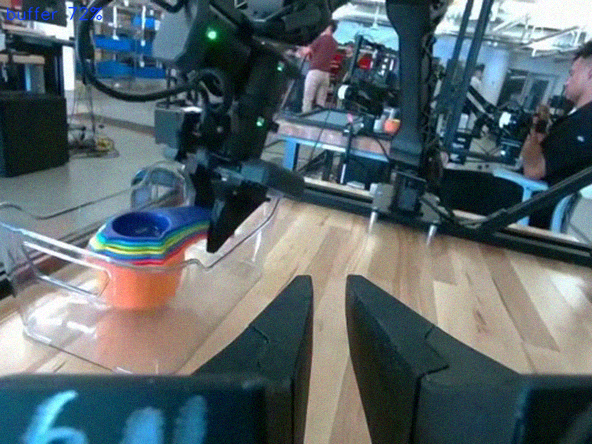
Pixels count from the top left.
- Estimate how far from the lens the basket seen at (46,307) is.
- About 36.8 cm
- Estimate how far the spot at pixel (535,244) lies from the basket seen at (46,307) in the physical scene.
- About 75.2 cm
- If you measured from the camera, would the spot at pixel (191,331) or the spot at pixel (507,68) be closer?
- The spot at pixel (191,331)
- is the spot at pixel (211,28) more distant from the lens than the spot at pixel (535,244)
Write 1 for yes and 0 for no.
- 0
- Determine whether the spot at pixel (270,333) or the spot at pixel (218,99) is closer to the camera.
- The spot at pixel (270,333)
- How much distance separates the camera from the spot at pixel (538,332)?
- About 46.3 cm
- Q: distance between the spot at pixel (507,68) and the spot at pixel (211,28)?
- About 416.3 cm
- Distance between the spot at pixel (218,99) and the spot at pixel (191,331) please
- About 21.5 cm
